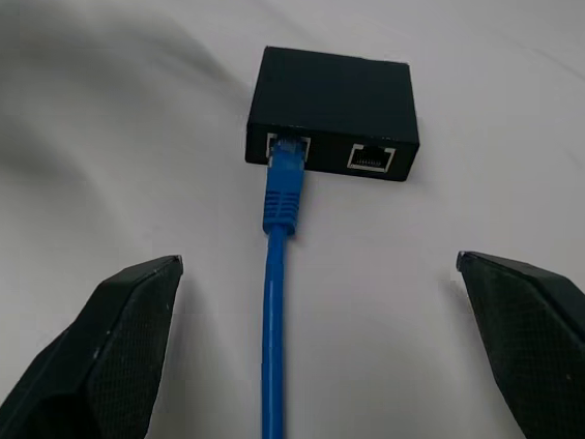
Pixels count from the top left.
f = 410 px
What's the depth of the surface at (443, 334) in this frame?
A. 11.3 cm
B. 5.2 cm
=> A. 11.3 cm
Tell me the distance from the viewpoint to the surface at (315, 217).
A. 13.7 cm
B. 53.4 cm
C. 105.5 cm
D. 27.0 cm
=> A. 13.7 cm
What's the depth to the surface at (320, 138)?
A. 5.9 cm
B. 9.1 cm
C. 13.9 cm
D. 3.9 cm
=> C. 13.9 cm
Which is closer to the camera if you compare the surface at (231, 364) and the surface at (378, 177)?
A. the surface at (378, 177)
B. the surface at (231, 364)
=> B. the surface at (231, 364)
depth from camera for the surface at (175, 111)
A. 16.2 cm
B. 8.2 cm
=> A. 16.2 cm
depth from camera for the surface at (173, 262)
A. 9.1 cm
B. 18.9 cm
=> A. 9.1 cm
